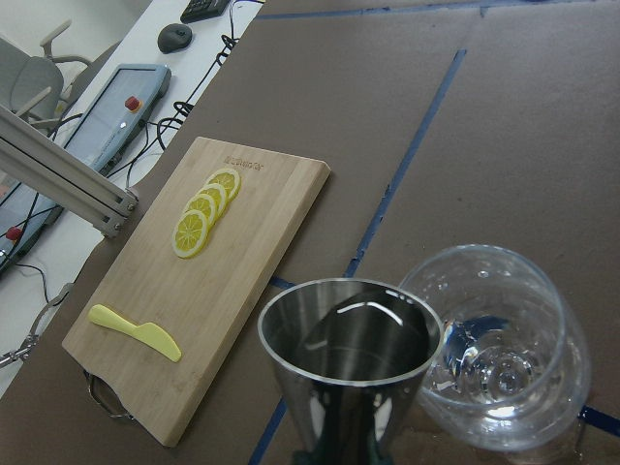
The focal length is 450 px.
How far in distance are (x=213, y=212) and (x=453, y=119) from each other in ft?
0.935

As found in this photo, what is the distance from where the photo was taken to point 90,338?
21.35 inches

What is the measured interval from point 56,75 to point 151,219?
73.32 inches

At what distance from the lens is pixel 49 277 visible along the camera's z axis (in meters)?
0.873

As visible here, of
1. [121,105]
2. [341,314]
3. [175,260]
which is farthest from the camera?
[121,105]

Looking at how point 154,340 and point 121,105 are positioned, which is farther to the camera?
point 121,105

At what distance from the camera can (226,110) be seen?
66.5cm

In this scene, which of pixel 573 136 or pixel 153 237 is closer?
pixel 573 136

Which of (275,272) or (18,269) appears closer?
(275,272)

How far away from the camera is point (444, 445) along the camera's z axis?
0.326m

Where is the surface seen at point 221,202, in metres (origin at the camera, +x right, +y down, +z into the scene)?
(-0.106, -0.038, 0.536)

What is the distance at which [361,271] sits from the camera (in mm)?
426

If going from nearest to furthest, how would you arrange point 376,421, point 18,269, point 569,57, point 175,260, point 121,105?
point 376,421
point 569,57
point 175,260
point 18,269
point 121,105

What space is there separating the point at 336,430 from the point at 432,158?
0.361 metres

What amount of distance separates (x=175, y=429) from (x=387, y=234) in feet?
0.900

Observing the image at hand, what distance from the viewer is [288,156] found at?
52.9 centimetres

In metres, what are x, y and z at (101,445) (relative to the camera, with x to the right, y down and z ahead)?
(-0.223, 0.224, 0.479)

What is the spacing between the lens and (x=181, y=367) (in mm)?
455

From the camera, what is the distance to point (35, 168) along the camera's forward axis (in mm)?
539

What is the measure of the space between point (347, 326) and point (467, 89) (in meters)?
0.380

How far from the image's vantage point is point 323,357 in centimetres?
17.3

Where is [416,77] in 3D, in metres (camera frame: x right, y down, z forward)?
(0.120, -0.181, 0.515)

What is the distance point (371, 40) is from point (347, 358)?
0.514 m
